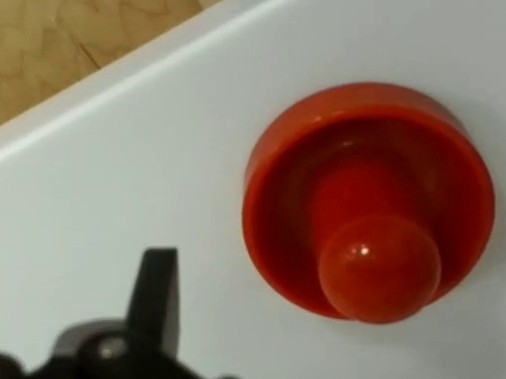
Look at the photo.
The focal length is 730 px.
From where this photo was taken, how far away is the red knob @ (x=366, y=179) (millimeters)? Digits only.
208
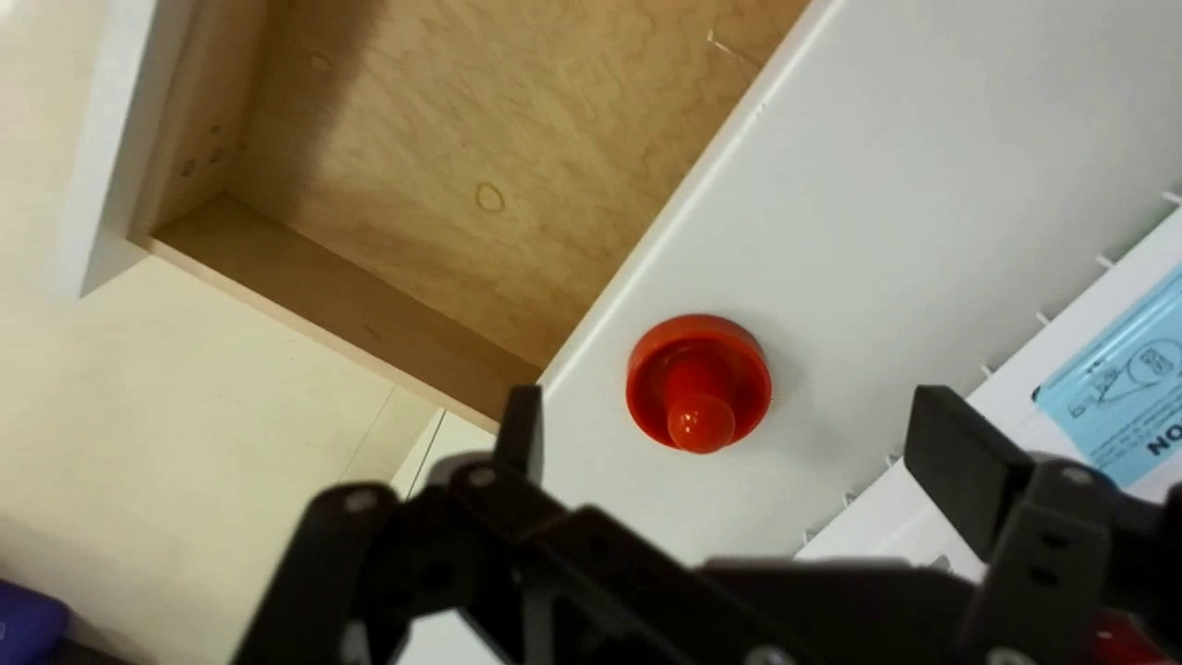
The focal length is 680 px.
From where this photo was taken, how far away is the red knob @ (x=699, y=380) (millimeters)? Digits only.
329
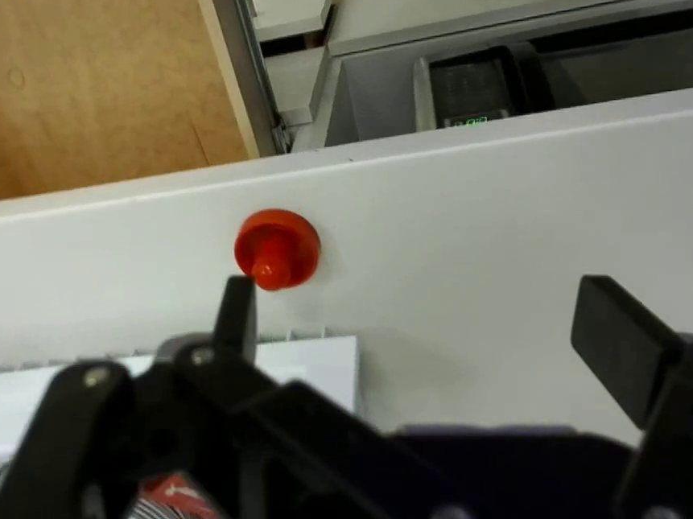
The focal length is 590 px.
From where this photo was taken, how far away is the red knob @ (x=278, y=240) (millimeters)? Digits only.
507
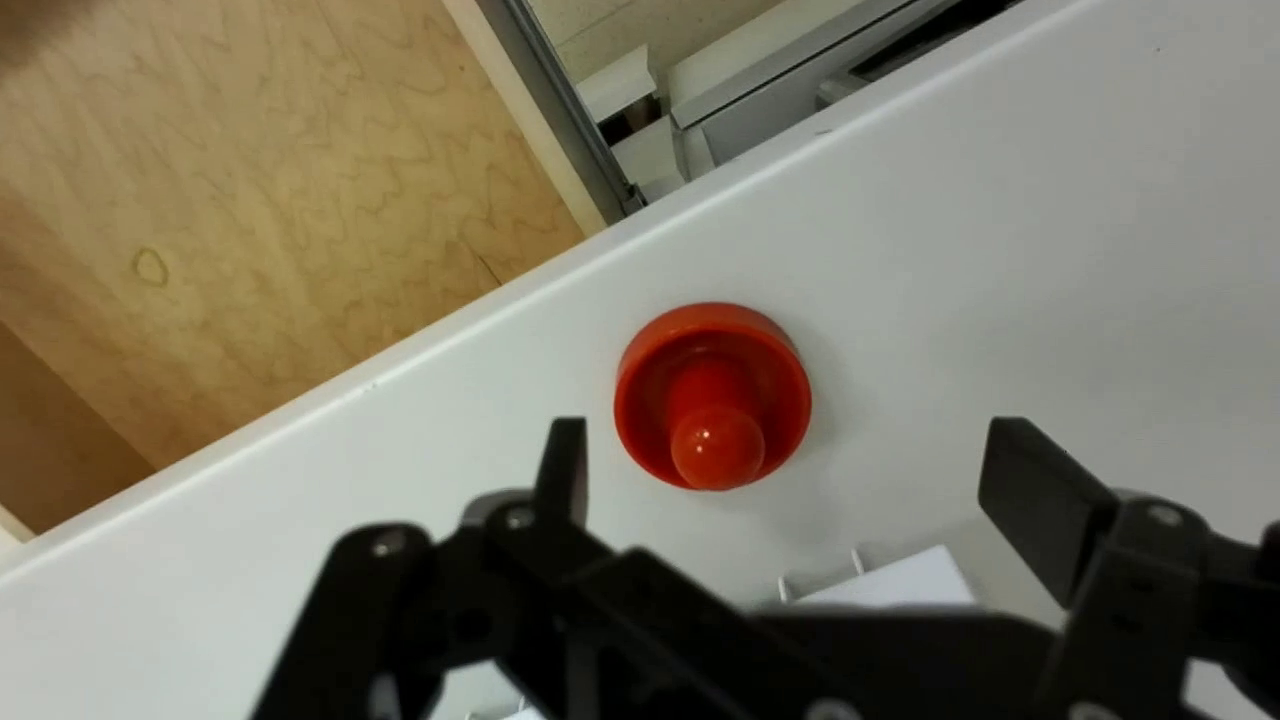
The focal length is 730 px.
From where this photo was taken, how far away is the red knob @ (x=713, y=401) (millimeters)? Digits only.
264
